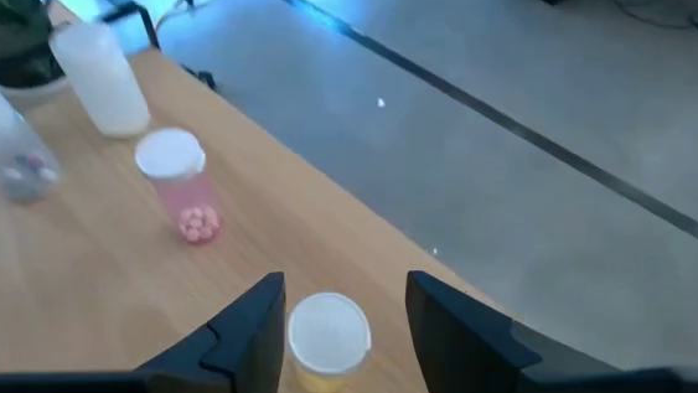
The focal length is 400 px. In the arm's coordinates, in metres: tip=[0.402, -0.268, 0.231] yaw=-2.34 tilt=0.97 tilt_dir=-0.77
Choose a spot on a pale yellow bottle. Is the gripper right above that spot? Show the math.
Pale yellow bottle: at (325, 348)
Spot straight below the gripper: (347, 318)
Error right in the picture ≈ -0.008 m
Error up in the picture ≈ -0.009 m
Picture right, in the arm's axes = (cos(yaw), sin(yaw)) = (cos(-2.34), sin(-2.34)) = (-0.696, -0.718)
Picture up, in the arm's axes = (-sin(yaw), cos(yaw)) = (0.718, -0.696)
Move = error right × picture right + error up × picture up = -0.008 × (-0.696, -0.718) + (-0.009) × (0.718, -0.696) = (-0.001, 0.012) m
Target = tip + move = (0.402, -0.268) + (-0.001, 0.012) = (0.401, -0.256) m
Length of the move = √((-0.001)² + 0.012²) = 0.012 m
Lined up (within 0.02 m)? 0.012 < 0.02, so yes
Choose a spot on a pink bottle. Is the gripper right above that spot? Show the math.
Pink bottle: at (185, 194)
Spot straight below the gripper: (347, 318)
Error right in the picture ≈ -0.069 m
Error up in the picture ≈ 0.064 m
Picture right, in the arm's axes = (cos(yaw), sin(yaw)) = (cos(-2.34), sin(-2.34)) = (-0.696, -0.718)
Picture up, in the arm's axes = (-sin(yaw), cos(yaw)) = (0.718, -0.696)
Move = error right × picture right + error up × picture up = -0.069 × (-0.696, -0.718) + 0.064 × (0.718, -0.696) = (0.094, 0.005) m
Target = tip + move = (0.402, -0.268) + (0.094, 0.005) = (0.496, -0.263) m
Length of the move = √(0.094² + 0.005²) = 0.094 m
Lined up (within 0.02 m)? 0.094 ≥ 0.02, so no
